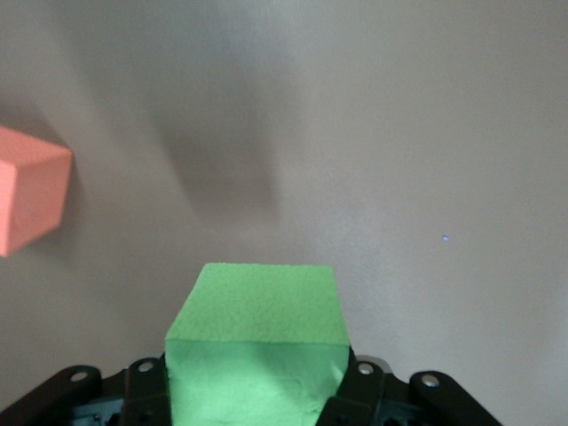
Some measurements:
Query: Depth estimate for the green cube at x=258, y=341, please. (in cm) Format: JSON
Result: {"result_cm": 10.9}
Query: Depth estimate for the surface at x=468, y=300, please. (in cm) Format: JSON
Result: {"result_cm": 30.5}
Query: Depth estimate for the surface at x=18, y=292, please. (in cm) Format: JSON
Result: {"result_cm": 29.4}
Query: Depth estimate for the surface at x=130, y=64, please. (in cm) Format: JSON
Result: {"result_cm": 23.9}
Query: Depth estimate for the surface at x=377, y=374, please. (in cm) Format: JSON
Result: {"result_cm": 11.2}
Query: Depth estimate for the surface at x=409, y=126, please. (in cm) Format: JSON
Result: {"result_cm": 25.6}
Query: does the camera sit more than 20 centimetres from the surface at x=258, y=247
Format: JSON
Result: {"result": true}
